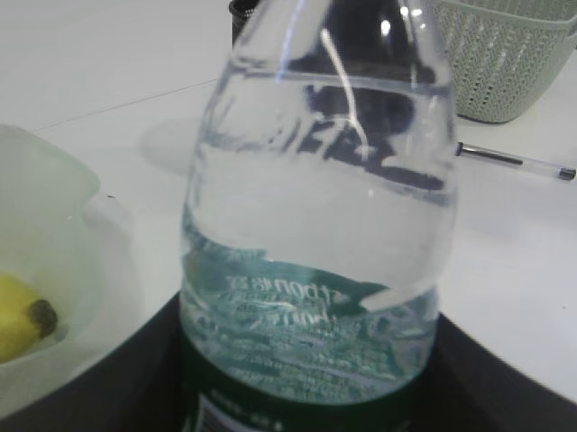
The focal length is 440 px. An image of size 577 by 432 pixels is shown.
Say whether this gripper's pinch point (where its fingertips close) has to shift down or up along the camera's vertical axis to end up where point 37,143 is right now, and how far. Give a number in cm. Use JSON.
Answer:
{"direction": "up", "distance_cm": 5.8}

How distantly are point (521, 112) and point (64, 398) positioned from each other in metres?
0.432

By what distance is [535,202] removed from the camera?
0.308 m

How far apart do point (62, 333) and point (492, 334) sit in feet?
0.607

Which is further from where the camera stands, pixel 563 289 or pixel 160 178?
pixel 160 178

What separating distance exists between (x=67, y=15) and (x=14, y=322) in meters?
0.515

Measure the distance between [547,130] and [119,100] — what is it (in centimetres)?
38.0

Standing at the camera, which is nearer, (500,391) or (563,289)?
(500,391)

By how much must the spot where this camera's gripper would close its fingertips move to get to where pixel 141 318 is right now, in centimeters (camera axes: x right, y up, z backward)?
(-6.9, -2.2, -8.3)

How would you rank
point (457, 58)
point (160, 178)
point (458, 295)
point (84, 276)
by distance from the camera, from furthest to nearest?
point (457, 58) > point (160, 178) > point (458, 295) > point (84, 276)

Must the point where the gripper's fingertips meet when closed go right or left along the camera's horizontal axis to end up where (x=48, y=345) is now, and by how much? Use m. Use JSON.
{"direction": "left", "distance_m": 0.080}

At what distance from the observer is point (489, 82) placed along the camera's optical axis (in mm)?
374

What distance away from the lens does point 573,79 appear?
0.527 m

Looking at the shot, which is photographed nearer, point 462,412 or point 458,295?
point 462,412

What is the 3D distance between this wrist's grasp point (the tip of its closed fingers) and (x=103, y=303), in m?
0.125

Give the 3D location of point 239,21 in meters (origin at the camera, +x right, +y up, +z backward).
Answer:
(-0.028, 0.101, -0.250)

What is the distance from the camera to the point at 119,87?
397mm

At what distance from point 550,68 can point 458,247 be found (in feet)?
0.704

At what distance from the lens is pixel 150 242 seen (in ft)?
0.798

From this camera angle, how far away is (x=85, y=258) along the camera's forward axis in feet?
0.719

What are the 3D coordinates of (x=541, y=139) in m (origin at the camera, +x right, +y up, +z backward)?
(0.219, 0.053, -0.389)

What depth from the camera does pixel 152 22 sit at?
55.3 cm

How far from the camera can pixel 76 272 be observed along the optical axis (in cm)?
19.5

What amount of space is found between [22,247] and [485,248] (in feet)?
0.797

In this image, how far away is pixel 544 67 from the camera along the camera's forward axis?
36.4cm

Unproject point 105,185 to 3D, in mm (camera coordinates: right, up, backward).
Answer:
(-116, 9, -280)

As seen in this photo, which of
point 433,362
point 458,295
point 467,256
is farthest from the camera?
point 467,256
